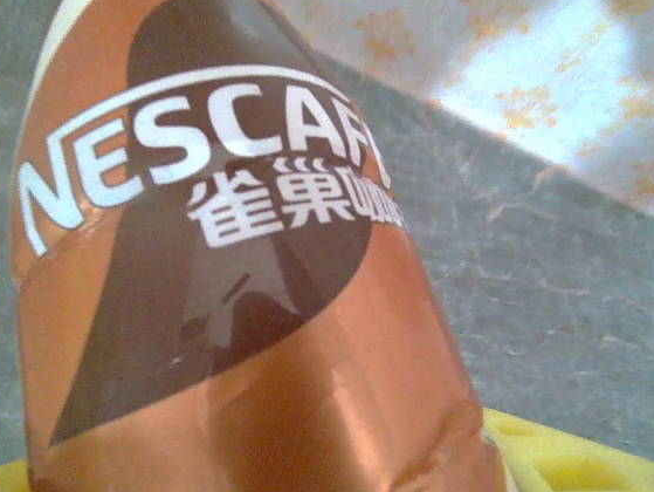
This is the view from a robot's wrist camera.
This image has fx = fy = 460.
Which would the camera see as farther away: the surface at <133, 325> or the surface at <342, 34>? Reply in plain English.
The surface at <342, 34>, it's more distant.
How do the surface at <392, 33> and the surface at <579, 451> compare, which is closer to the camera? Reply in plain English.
The surface at <579, 451>, I think.
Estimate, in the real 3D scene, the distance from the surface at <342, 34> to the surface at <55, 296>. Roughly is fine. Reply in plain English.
That's roughly 17 inches.
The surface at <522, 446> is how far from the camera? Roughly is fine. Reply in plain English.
I'd say 3 inches.
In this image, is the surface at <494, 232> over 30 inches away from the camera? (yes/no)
no
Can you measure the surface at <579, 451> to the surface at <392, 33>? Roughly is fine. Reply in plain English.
My estimate is 16 inches.
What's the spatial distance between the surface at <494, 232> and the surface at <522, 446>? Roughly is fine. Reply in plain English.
That's roughly 14 inches.
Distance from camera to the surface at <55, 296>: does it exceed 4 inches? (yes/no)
no
